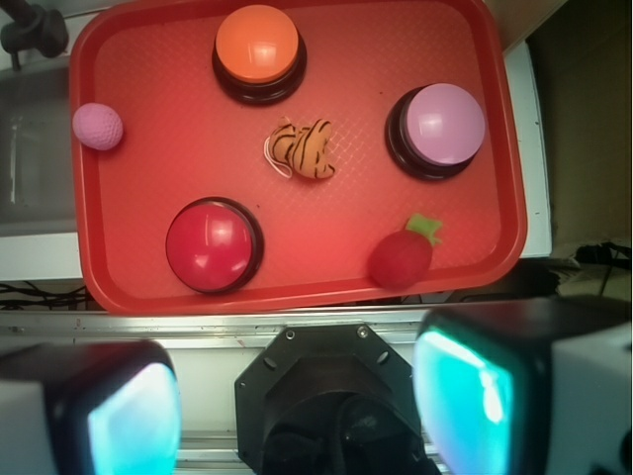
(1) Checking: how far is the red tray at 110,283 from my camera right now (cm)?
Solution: about 28.2 centimeters
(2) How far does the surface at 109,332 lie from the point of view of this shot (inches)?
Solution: about 11.1 inches
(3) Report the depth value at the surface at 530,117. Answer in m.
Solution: about 0.311 meters
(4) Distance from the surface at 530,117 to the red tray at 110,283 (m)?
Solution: about 0.433 meters
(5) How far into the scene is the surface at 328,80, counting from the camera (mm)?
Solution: about 300 millimeters
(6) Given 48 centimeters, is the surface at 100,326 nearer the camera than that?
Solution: yes
